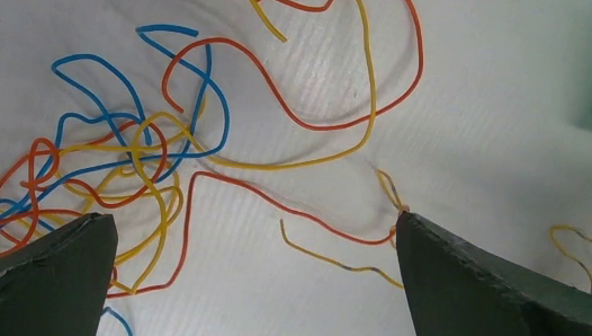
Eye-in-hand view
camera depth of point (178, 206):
8.8 in
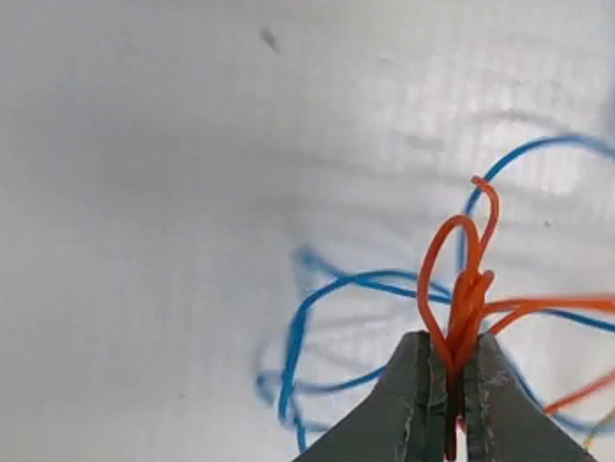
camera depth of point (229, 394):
8.8 in
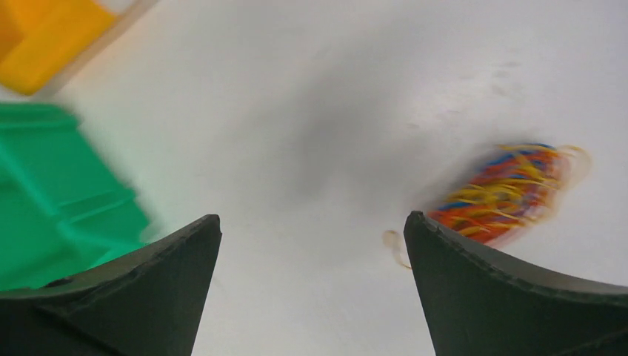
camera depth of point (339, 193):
10.7 in
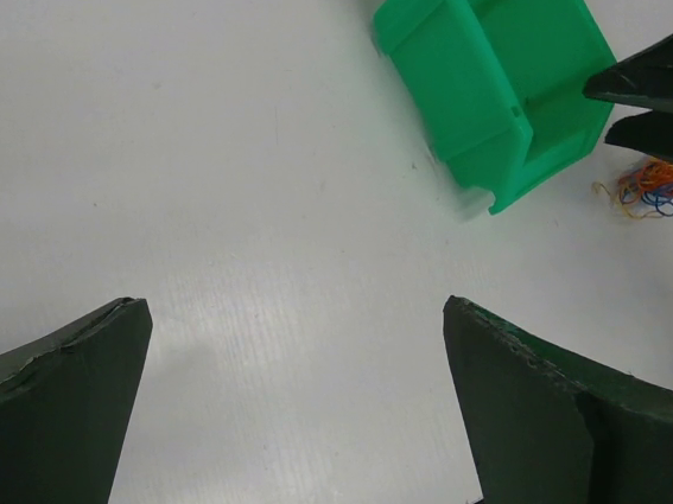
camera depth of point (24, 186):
10.3 in
